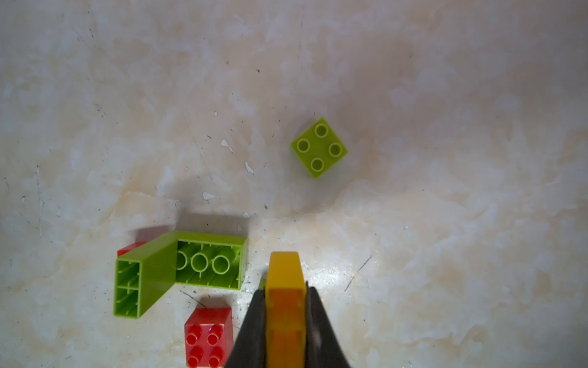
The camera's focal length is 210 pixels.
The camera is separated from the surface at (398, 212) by seven inches.
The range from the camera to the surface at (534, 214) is seven inches.
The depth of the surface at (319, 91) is seven inches.
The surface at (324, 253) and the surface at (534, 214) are seven inches apart.
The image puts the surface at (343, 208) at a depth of seven inches.
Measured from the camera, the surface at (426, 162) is seven inches away.
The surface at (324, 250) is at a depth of seven inches.
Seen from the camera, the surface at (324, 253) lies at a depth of seven inches.
